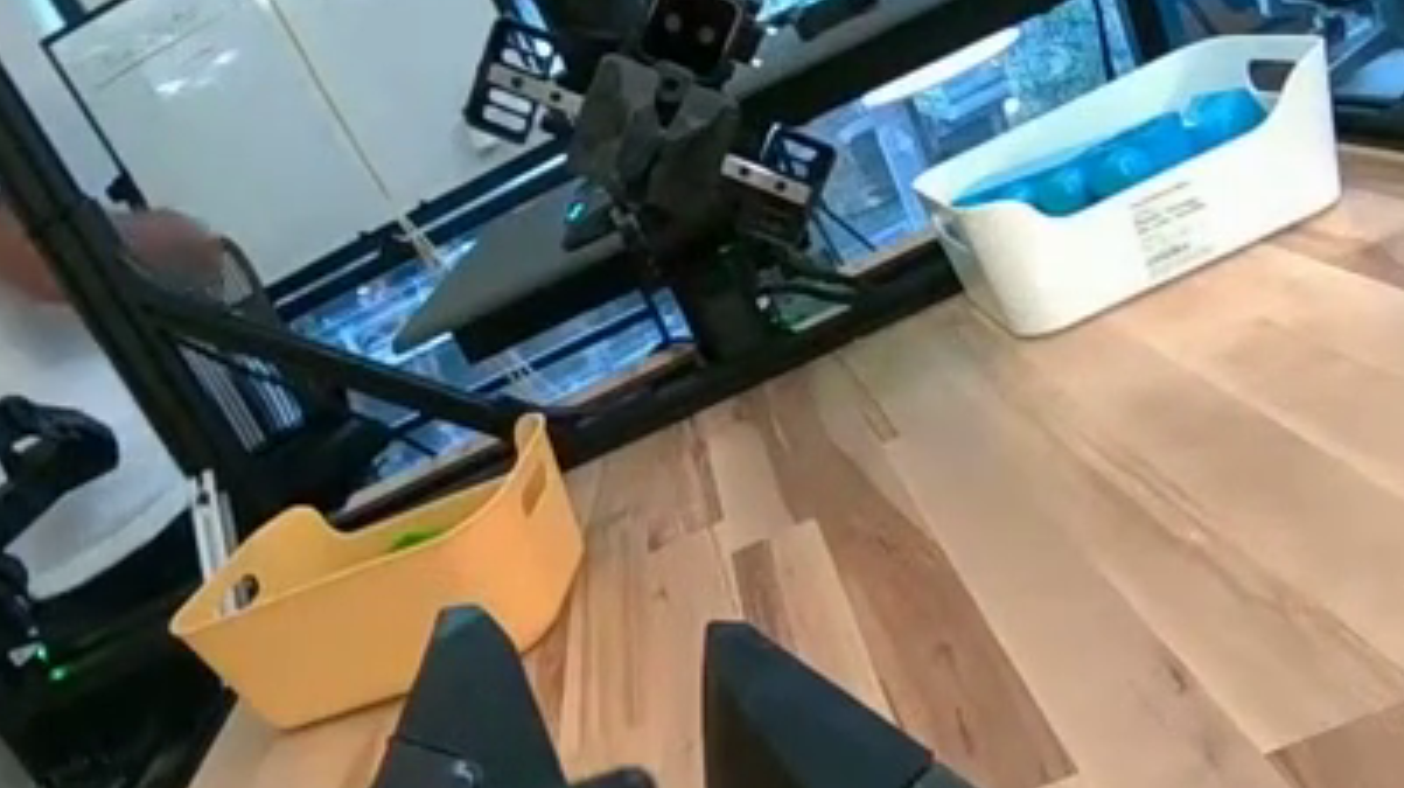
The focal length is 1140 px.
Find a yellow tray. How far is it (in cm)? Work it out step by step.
Pixel: (320, 649)
Edges: (203, 660), (571, 515)
Span in pixels = √((571 − 203)² + (660 − 515)²) = 396 px
True span ≈ 20.1 cm
Depth = focal length × true span ÷ span in pixels = 1140 × 20.1 ÷ 396 = 57.9 cm
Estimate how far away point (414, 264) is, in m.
3.437
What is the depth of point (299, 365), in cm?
75.5
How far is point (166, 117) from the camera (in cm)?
328.7
